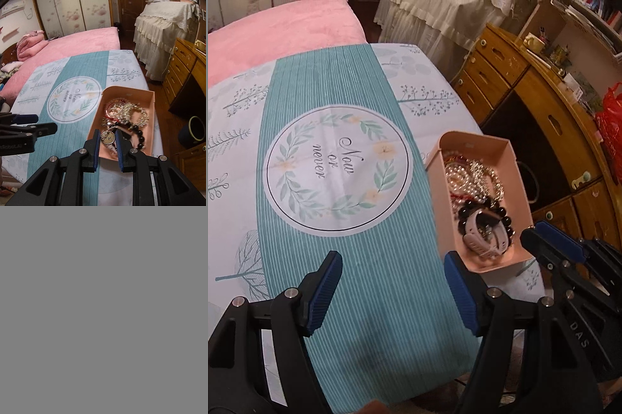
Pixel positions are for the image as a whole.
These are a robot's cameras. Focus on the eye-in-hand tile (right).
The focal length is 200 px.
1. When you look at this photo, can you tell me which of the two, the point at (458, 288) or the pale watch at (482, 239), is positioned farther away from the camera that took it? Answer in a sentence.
The pale watch at (482, 239) is further away.
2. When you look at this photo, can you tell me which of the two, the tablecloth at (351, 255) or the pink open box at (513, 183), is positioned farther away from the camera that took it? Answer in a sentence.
The pink open box is further away.
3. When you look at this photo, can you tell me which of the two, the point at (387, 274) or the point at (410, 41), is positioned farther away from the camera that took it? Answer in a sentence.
The point at (410, 41) is further away.
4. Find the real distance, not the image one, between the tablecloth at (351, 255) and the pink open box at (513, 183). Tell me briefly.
Estimated: 243 millimeters.
